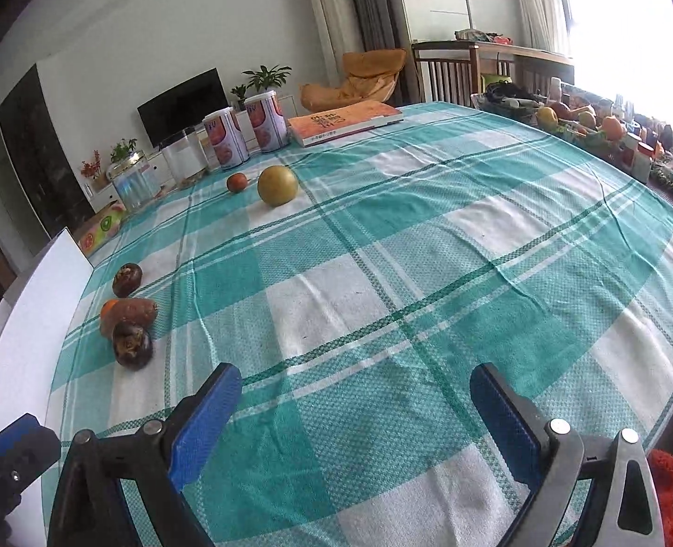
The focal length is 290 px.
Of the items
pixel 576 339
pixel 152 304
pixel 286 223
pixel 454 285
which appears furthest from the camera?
pixel 286 223

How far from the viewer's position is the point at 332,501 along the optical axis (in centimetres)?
10.8

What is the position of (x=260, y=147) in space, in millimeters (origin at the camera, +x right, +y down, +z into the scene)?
(-156, -255, 533)

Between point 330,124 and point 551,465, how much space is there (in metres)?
0.564

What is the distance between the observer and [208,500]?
0.113 m

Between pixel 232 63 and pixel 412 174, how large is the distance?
9.302 feet

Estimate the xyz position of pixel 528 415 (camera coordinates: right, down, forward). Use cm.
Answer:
(5.7, 4.3, 6.5)

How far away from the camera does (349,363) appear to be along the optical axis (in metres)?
0.166

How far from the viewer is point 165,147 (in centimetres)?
46.4

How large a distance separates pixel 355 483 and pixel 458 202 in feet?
0.840

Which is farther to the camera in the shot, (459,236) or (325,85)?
(325,85)

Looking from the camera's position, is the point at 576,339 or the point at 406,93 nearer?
the point at 576,339

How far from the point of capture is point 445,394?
5.41 inches

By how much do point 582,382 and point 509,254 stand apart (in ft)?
0.381

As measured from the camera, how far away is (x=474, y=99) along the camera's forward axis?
0.693 meters

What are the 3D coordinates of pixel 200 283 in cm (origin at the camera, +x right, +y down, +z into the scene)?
(-13.5, 0.9, 26.3)

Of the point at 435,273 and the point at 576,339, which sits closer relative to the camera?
the point at 576,339

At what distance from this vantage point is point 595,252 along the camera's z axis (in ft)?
0.564

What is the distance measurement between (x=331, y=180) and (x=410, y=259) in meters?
0.182

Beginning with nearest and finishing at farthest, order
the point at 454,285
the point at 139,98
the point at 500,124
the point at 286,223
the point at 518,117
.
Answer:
the point at 454,285, the point at 286,223, the point at 500,124, the point at 518,117, the point at 139,98

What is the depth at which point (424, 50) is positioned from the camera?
171.5cm

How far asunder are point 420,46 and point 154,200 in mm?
2232

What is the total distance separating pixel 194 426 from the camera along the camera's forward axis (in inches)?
2.87
